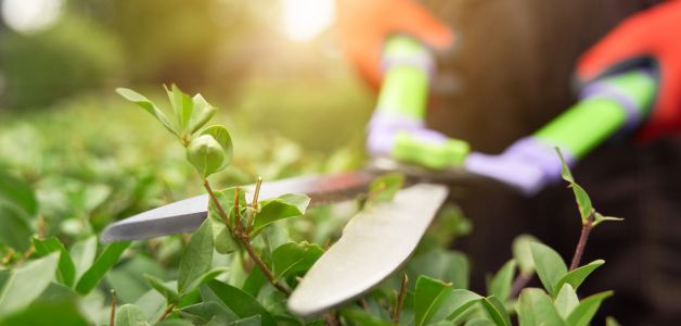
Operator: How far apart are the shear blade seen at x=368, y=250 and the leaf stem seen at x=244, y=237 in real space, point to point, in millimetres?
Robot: 67 mm.
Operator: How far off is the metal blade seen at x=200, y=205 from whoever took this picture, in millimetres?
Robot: 502 mm.
